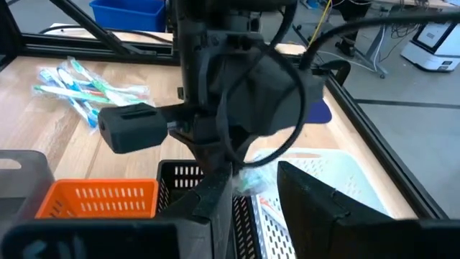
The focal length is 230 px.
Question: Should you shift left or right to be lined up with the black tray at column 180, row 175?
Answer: Left

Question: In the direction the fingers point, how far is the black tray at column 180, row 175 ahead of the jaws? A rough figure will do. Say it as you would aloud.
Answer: Seventeen centimetres

